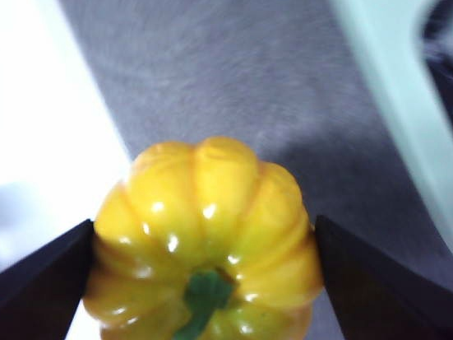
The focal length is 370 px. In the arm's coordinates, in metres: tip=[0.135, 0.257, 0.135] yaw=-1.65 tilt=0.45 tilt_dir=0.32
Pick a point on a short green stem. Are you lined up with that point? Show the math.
Short green stem: at (205, 295)
Going straight down, the gripper lands at: (206, 230)
Error right in the image ≈ 0.004 m
Error up in the image ≈ -0.013 m
Image right, in the arm's axes = (cos(yaw), sin(yaw)) = (cos(-1.65), sin(-1.65)) = (-0.079, -0.997)
Image up, in the arm's axes = (-sin(yaw), cos(yaw)) = (0.997, -0.079)
Move = error right × image right + error up × image up = 0.004 × (-0.079, -0.997) + (-0.013) × (0.997, -0.079) = (-0.013, -0.003) m
Goal = tip + move = (0.135, 0.257) + (-0.013, -0.003) = (0.122, 0.254) m
Distance to move = √((-0.013)² + (-0.003)²) = 0.013 m
Lined up (within 0.02 m)? 0.013 < 0.02, so yes
